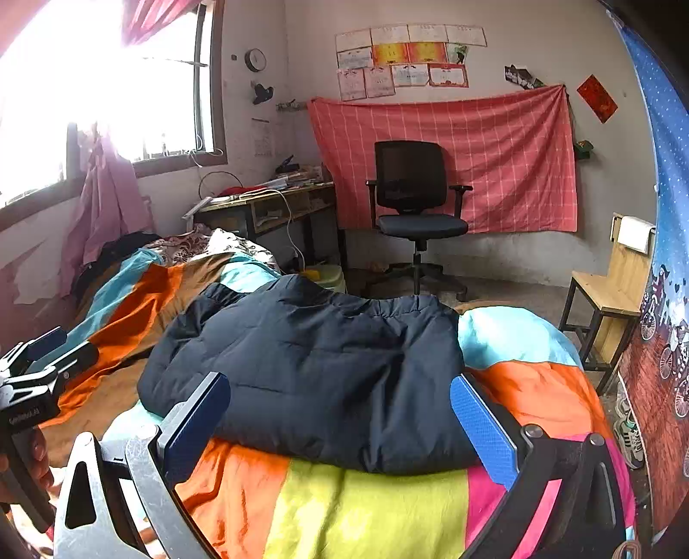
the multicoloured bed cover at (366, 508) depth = 21 cm
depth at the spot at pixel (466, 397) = 9 cm
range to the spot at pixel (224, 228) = 104 cm
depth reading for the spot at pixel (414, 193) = 155 cm
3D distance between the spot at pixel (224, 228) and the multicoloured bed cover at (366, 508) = 111 cm
